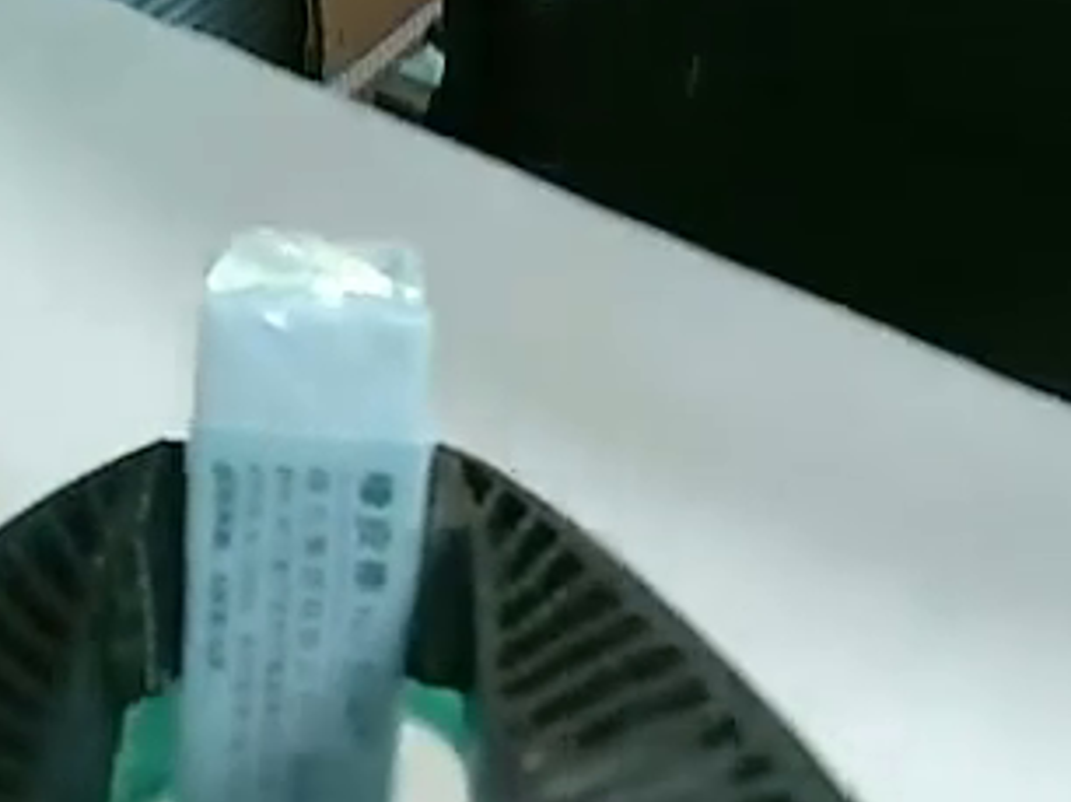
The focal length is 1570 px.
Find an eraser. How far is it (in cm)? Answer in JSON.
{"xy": [295, 635], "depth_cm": 12.6}
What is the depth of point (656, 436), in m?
0.437
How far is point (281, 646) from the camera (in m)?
0.127
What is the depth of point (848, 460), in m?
0.437
